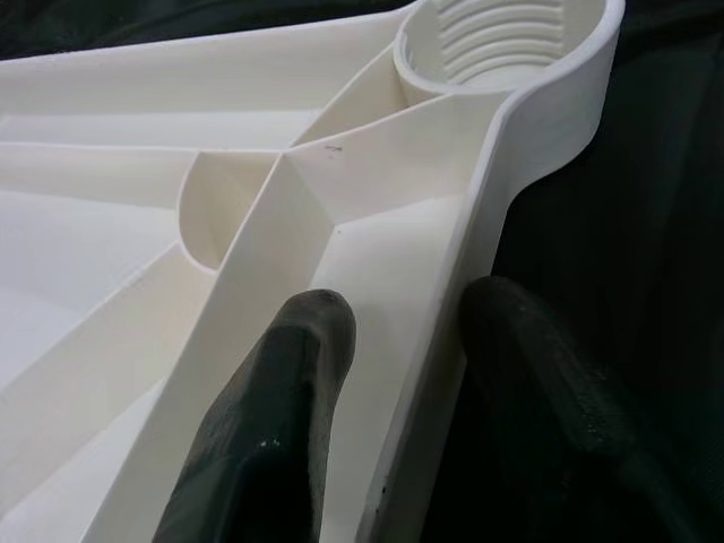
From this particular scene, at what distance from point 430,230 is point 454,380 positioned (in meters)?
0.05

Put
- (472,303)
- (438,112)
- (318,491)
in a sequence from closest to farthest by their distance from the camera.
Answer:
(318,491) → (472,303) → (438,112)

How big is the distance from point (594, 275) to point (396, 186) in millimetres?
61

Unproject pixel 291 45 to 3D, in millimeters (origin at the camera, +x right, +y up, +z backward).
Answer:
(-30, 91, -186)

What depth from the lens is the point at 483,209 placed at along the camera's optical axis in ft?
0.34

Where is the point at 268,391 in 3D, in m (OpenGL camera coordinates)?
(-0.013, -0.016, -0.062)

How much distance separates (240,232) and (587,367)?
0.09 metres

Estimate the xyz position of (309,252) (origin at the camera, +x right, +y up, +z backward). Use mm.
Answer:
(-17, 5, -144)

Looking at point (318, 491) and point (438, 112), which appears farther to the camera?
point (438, 112)

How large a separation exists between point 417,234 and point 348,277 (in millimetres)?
24

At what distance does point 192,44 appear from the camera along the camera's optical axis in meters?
0.20

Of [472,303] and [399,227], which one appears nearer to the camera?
[472,303]

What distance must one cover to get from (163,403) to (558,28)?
15.0cm

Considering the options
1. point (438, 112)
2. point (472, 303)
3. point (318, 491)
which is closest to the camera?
point (318, 491)

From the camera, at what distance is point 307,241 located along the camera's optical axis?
0.14 metres

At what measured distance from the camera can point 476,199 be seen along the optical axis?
3.95 inches

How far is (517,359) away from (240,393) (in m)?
0.04

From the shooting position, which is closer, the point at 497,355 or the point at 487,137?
the point at 497,355

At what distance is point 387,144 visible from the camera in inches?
5.12

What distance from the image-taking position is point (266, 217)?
0.13m

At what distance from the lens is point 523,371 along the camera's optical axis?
0.07 meters

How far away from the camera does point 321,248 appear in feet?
0.49

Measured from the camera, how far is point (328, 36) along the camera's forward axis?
0.580 ft
